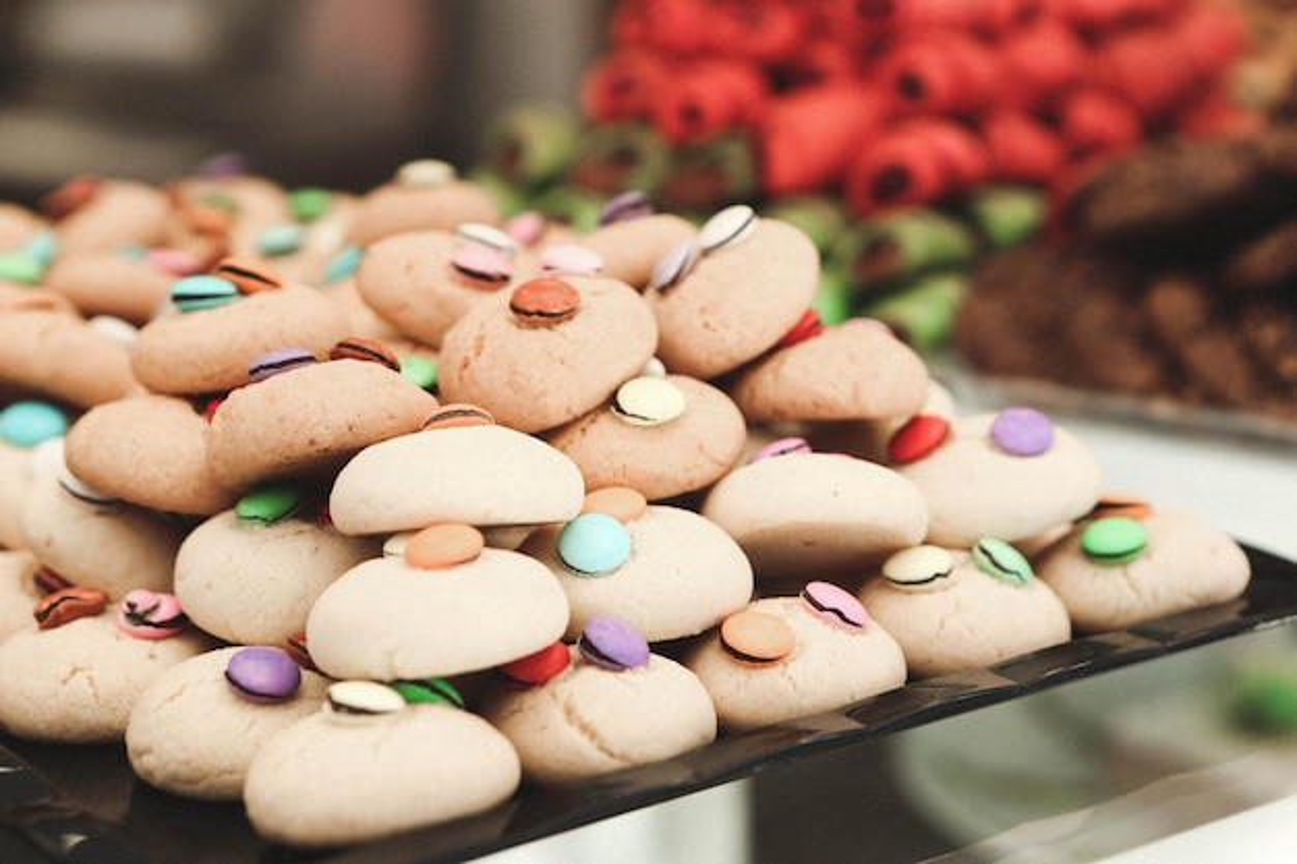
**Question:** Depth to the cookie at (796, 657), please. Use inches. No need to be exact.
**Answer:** 19 in

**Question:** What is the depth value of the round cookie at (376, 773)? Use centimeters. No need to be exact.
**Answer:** 42 cm

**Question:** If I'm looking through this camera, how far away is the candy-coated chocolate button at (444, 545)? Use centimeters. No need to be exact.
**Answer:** 44 cm

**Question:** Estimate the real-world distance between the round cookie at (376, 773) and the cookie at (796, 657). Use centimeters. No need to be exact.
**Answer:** 10 cm

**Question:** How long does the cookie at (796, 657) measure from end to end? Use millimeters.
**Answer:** 42 mm

